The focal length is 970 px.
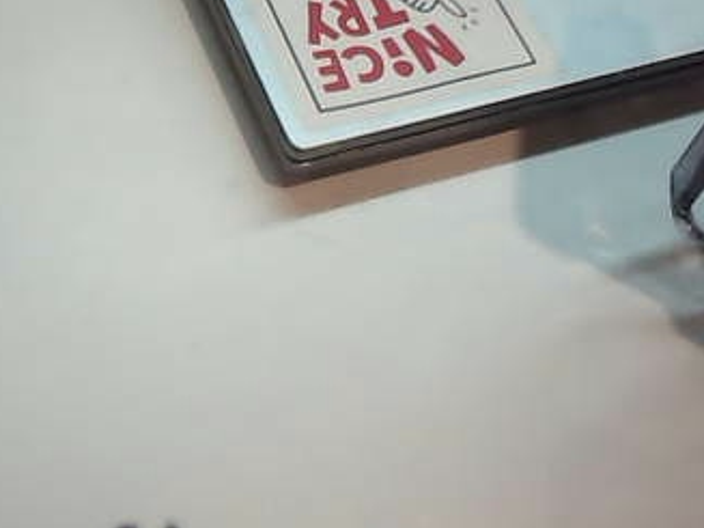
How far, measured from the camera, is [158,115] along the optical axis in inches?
11.95

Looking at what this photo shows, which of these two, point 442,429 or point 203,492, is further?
point 442,429

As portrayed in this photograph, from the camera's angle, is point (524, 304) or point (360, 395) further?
point (524, 304)

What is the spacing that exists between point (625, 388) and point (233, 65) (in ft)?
0.510

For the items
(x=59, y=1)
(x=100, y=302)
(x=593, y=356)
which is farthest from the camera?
(x=59, y=1)

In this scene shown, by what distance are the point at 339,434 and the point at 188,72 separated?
0.418 ft

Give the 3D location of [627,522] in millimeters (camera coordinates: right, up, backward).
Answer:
(71, -67, -274)

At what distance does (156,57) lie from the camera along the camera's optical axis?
0.314 m

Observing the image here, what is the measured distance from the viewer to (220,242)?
287 millimetres

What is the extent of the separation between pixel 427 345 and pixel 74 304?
10.1cm

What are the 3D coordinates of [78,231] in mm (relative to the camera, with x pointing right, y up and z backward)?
(-79, 9, -279)

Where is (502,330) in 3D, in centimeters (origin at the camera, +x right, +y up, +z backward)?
(4.3, -1.9, -29.3)

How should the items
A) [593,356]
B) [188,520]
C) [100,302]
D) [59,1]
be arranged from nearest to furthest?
1. [188,520]
2. [100,302]
3. [593,356]
4. [59,1]

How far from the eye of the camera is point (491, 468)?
0.273 meters

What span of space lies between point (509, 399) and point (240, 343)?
0.251ft

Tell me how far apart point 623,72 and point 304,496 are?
0.565 ft

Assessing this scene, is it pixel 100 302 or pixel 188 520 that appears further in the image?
pixel 100 302

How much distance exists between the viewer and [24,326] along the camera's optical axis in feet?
0.860

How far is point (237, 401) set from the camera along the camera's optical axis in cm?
26.6

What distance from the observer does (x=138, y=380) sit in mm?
262

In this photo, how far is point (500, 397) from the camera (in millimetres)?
283

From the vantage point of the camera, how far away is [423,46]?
31.3 cm

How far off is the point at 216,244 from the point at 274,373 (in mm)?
43
